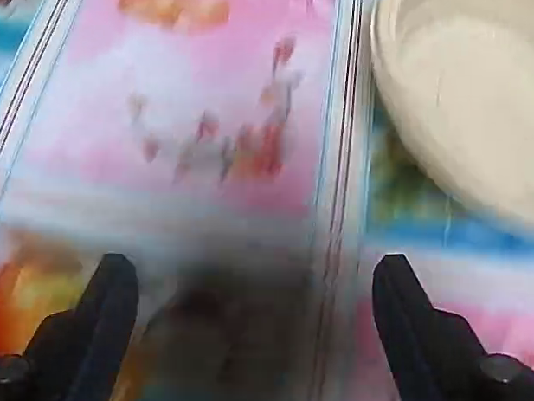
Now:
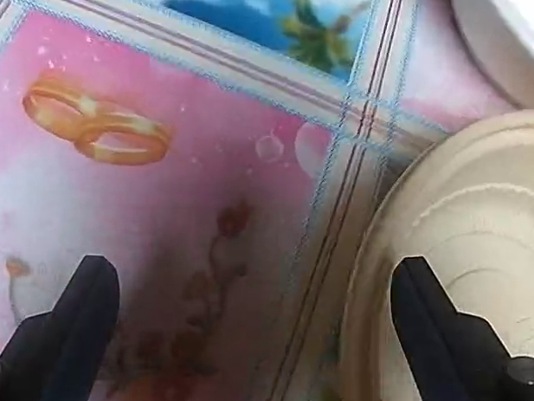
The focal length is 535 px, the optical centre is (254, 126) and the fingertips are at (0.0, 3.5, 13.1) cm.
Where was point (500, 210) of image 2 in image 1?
[467, 20]
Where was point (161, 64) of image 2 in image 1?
out of view
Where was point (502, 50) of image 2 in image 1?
out of view
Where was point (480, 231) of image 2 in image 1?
[457, 35]
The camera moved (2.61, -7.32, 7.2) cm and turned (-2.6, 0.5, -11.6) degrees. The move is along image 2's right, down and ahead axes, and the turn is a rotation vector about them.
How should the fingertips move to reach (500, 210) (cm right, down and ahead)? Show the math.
Same point in image 1: (467, 20)
Lens distortion: too large to triangulate
Depth ≈ 17.8 cm
Right of the camera ≈ 8.9 cm
Down from the camera ≈ 3.1 cm
From the fingertips = (right, down, depth) - fingertips = (8.9, 3.1, 17.8) - (0.0, 3.5, 13.1) = (8.9, -0.4, 4.7) cm
Is that point where the fingertips would close? no
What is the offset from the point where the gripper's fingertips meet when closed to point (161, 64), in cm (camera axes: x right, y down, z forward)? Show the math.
Same point in image 1: out of view, so can't triangulate
Depth ≈ 18.8 cm
Right of the camera = (x - centre x) × depth / focal length = (161 - 254) × 18.8 / 535 = -3.3 cm
Down from the camera = (y - centre y) × depth / focal length = (64 - 126) × 18.8 / 535 = -2.2 cm
From the fingertips = (right, down, depth) - fingertips = (-3.3, -2.2, 18.8) - (0.0, 3.5, 13.1) = (-3.3, -5.7, 5.7) cm
Is that point where the fingertips would close? no
